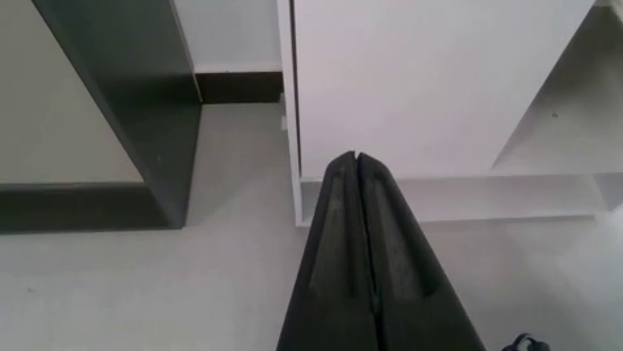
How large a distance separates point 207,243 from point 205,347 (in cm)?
16.7

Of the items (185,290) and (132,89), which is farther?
(185,290)

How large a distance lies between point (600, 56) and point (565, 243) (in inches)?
12.55

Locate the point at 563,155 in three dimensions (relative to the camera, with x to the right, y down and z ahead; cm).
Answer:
(37.0, -2.9, 61.6)

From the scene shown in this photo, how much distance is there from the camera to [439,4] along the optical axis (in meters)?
0.380

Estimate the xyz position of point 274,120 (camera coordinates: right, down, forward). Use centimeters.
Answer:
(-7.3, -10.8, 85.1)

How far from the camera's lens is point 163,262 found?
0.698 meters

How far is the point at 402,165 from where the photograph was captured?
58.2cm

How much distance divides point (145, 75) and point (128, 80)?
5.6cm

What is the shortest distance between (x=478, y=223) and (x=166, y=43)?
59.2cm

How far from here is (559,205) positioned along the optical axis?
70.5cm

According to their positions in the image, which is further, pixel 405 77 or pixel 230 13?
pixel 230 13

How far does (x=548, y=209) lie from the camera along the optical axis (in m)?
0.702

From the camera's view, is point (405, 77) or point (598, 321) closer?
point (405, 77)

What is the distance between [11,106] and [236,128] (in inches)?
16.30

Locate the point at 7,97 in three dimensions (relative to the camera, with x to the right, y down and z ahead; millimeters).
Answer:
(-317, -81, 452)

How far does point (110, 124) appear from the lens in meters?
0.497

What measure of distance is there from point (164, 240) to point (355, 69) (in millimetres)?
457

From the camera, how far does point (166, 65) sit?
66.6cm

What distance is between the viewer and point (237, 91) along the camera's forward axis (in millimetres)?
854

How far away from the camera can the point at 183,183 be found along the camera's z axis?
0.724 m
